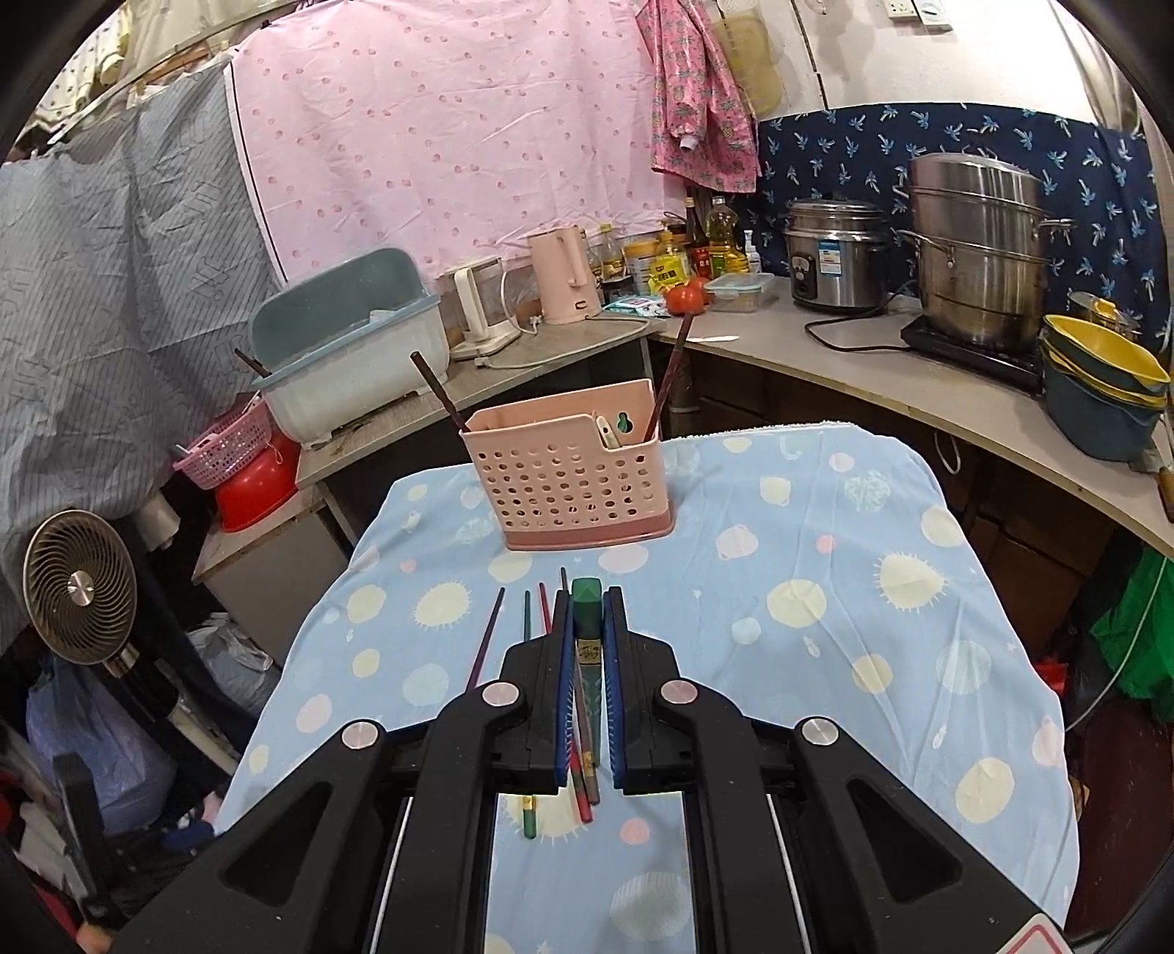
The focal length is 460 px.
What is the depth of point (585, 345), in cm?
88.5
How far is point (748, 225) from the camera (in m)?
1.239
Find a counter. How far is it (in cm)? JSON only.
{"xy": [822, 374], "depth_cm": 63.4}
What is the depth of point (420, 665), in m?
0.387
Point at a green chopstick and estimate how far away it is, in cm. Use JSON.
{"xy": [587, 624], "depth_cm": 11.6}
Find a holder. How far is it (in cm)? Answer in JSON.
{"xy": [573, 478], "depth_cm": 43.2}
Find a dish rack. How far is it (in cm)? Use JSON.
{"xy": [344, 344], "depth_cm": 71.6}
